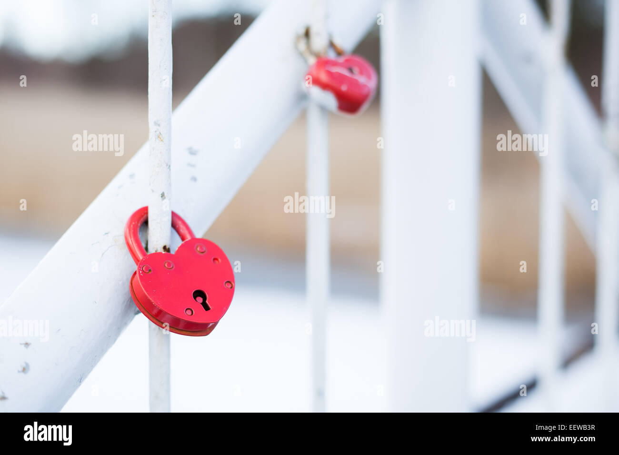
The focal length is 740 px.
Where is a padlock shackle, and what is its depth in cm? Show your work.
Location: (140, 221)
Edges: (124, 237), (187, 224)
Span in the image = √((187 − 124)² + (237 − 224)²) = 64 px
Physical span ≈ 2.8 cm
Distance = focal length × physical span ÷ span in the image = 740 × 2.8 ÷ 64 = 32.4 cm
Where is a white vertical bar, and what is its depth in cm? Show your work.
Location: (317, 249)
Edges: (313, 103), (320, 410)
Span in the image = √((320 − 313)² + (410 − 103)²) = 307 px
Physical span ≈ 16.3 cm
Distance = focal length × physical span ÷ span in the image = 740 × 16.3 ÷ 307 = 39.3 cm
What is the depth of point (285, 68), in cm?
36.6
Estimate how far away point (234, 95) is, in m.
0.350
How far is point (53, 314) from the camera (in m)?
0.298
